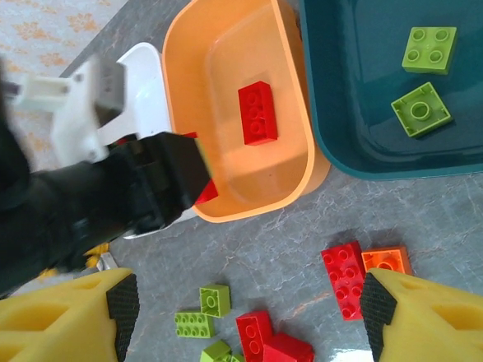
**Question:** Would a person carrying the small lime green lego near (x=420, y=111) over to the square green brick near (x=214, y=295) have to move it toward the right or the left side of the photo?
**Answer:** left

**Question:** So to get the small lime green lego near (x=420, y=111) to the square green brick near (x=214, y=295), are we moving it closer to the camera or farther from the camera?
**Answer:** farther

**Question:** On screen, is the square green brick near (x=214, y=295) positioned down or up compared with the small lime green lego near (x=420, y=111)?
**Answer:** down

